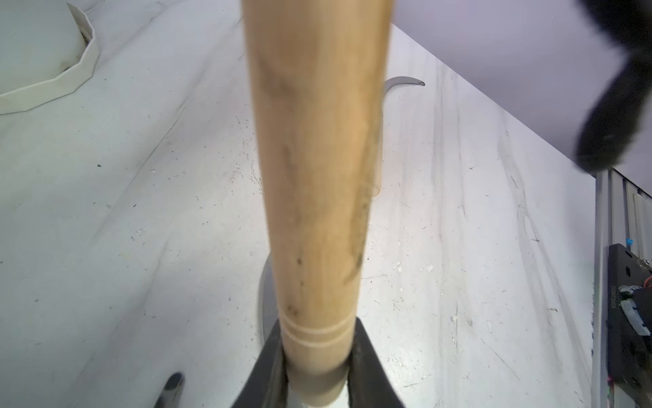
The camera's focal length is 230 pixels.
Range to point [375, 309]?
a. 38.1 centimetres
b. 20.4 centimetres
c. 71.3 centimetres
b
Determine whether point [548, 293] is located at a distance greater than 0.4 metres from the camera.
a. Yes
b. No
b
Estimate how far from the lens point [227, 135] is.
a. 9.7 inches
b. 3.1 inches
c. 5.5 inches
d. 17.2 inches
a
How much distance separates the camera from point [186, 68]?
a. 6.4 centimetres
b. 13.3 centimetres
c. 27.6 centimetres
c
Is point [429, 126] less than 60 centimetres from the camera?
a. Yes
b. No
a
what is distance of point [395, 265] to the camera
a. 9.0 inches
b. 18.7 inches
a
